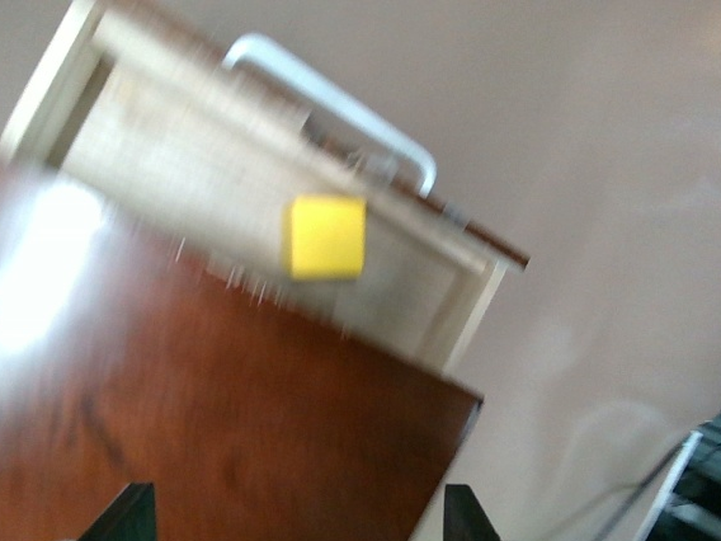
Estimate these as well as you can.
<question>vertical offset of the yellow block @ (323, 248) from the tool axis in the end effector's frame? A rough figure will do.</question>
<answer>4 inches up</answer>
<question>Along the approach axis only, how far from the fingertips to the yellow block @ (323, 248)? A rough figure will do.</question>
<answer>8 inches</answer>
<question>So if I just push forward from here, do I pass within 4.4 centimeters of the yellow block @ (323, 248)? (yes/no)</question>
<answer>no</answer>
